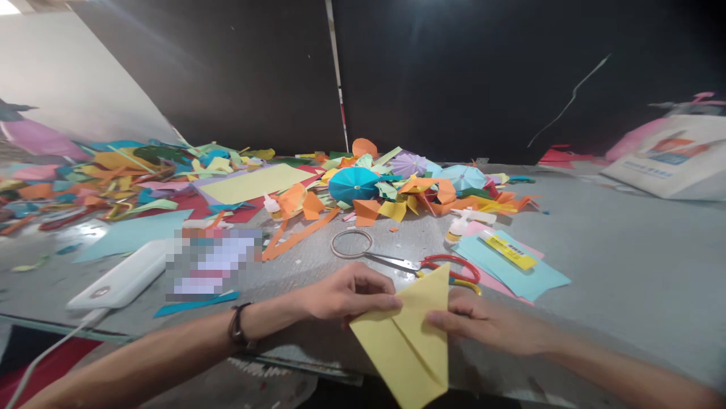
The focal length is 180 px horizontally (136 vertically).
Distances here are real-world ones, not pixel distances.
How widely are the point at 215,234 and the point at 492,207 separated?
2.295ft

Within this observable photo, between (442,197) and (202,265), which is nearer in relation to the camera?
(202,265)

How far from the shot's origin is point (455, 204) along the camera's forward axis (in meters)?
0.477

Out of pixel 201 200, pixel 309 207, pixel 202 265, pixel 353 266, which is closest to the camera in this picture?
pixel 353 266

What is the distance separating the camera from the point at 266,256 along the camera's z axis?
356 mm

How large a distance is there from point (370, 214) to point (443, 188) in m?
0.198

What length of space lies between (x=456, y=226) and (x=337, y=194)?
0.954 ft

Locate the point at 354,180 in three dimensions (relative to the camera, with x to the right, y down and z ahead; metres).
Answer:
(-0.044, -0.073, 0.468)

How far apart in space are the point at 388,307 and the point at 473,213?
35.4cm

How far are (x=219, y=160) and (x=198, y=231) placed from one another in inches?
17.13

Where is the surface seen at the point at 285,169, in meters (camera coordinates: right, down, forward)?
(-0.333, -0.168, 0.710)

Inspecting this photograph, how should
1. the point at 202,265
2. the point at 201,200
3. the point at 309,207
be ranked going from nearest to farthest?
the point at 202,265
the point at 309,207
the point at 201,200

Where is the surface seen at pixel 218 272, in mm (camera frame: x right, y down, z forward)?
(-283, 174, 339)

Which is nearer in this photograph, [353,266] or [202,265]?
[353,266]

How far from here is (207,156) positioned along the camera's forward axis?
0.734 metres

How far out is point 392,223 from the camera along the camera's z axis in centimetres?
44.0

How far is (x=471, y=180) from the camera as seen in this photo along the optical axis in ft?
1.777

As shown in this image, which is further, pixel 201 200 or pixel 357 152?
pixel 357 152

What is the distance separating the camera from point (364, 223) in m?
0.441

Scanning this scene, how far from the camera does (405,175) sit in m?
0.569

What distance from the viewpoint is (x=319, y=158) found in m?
0.792

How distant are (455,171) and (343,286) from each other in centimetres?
51.7

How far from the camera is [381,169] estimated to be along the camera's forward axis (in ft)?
1.938
